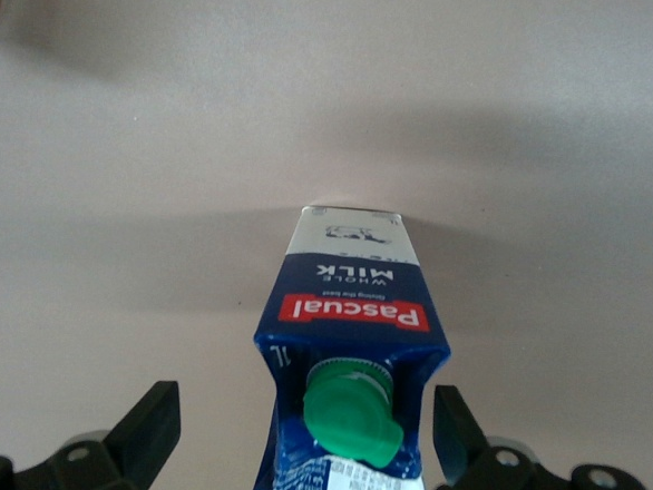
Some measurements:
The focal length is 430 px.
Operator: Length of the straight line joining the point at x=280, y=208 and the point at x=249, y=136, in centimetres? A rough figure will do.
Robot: 6cm.
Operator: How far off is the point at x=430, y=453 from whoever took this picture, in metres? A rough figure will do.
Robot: 0.40m.
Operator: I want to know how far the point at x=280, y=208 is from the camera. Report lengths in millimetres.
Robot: 332mm.
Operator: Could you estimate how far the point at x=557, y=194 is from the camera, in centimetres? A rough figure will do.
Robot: 32cm.
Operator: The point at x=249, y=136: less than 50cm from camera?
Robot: Yes.
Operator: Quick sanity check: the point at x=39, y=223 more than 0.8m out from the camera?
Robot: No.
